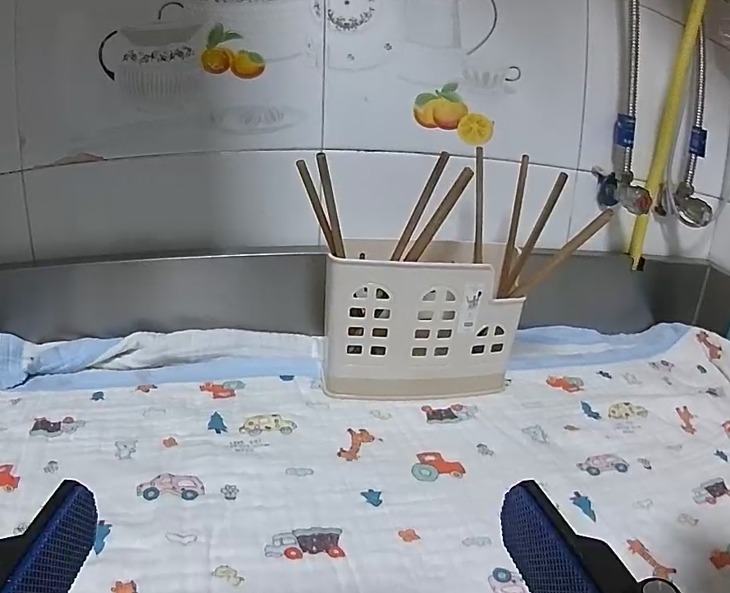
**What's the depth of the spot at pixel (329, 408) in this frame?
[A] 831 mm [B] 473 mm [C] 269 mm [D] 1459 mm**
[B]

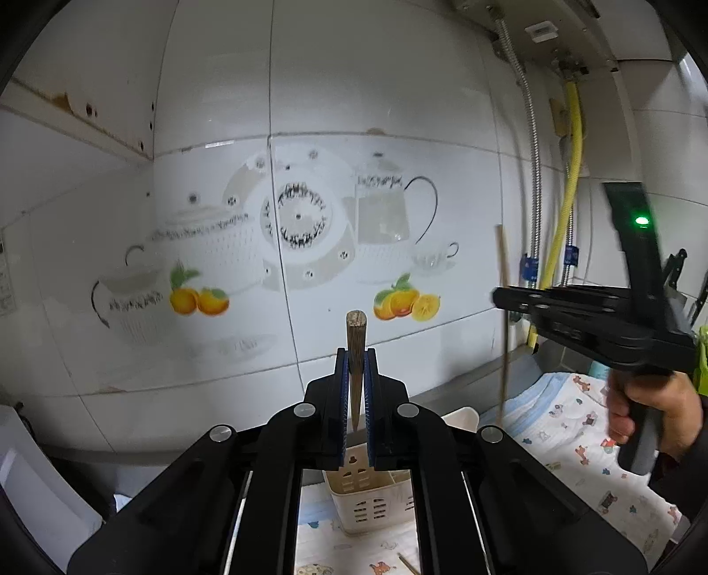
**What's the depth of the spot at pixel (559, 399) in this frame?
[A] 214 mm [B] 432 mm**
[B]

